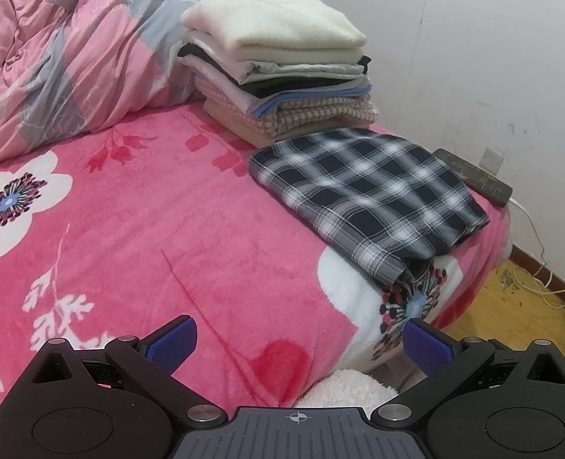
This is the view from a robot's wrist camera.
[request] Less than 0.5 m from the camera: is that where point x=319, y=191 is? Answer yes or no.
[reply] yes
[request] Report the depth value at the plaid garment at x=367, y=198. Roughly is fine.
[reply] 0.35 m
[request] Any idea how far the plaid garment at x=367, y=198 is from point x=281, y=12? Roughly is fine.
[reply] 0.28 m
[request] How far is point x=319, y=191 to point x=156, y=314? Roughly is fine.
[reply] 0.21 m
[request] Tell me the distance from the viewpoint to point x=281, y=12. Roughly is fine.
[reply] 0.37 m
[request] Which sits further from the lens, point x=206, y=215 or point x=156, y=314?
[reply] point x=206, y=215
